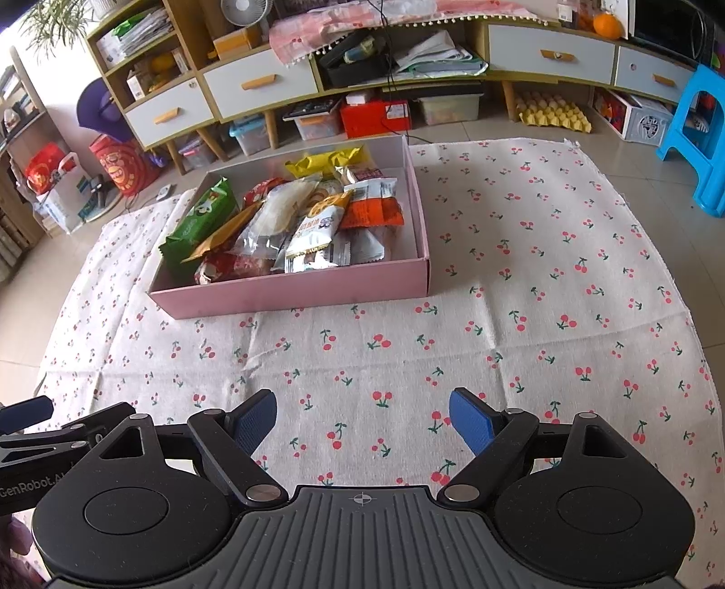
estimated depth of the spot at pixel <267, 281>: 25 centimeters
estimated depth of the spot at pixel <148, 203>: 114 centimeters
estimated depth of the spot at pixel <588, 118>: 95 centimeters
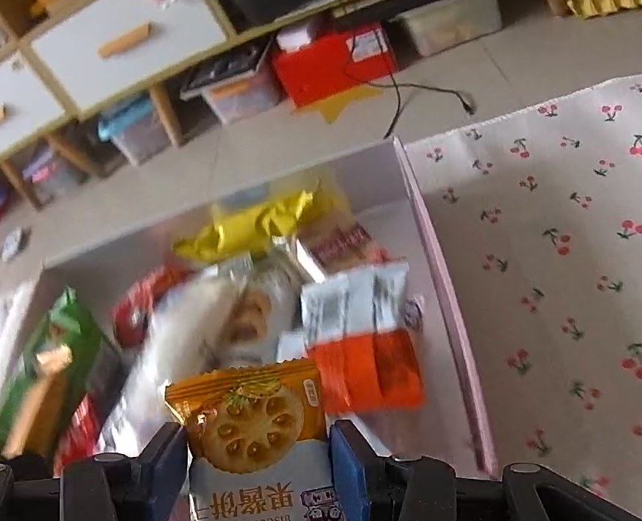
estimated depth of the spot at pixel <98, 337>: 28 centimeters
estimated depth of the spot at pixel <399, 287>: 22 centimeters
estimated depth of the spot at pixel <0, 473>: 8 centimeters
